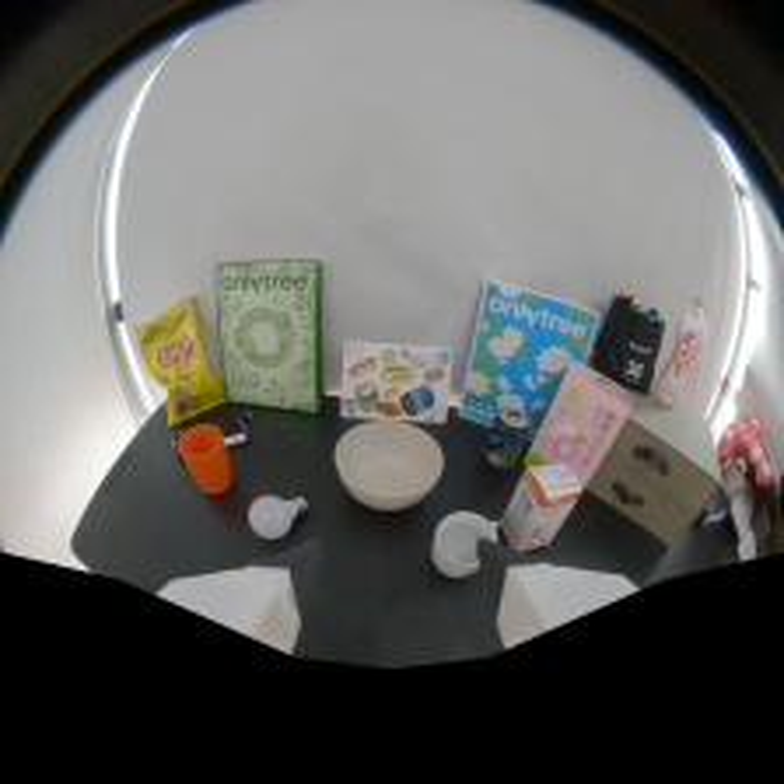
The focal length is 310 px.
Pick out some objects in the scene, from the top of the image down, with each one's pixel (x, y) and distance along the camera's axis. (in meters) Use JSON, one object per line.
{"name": "green box", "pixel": [267, 313], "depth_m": 0.504}
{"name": "blue floral box", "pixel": [523, 341], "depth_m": 0.492}
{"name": "black pouch", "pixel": [628, 344], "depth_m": 0.411}
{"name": "yellow chip bag", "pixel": [173, 351], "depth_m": 0.484}
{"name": "pink box", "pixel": [589, 411], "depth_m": 0.419}
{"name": "orange cup", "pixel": [201, 449], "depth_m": 0.412}
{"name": "beige bowl", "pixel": [386, 467], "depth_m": 0.481}
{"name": "white orange box", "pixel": [544, 498], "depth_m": 0.306}
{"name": "white light bulb", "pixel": [271, 516], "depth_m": 0.333}
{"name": "white cup", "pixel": [456, 540], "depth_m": 0.355}

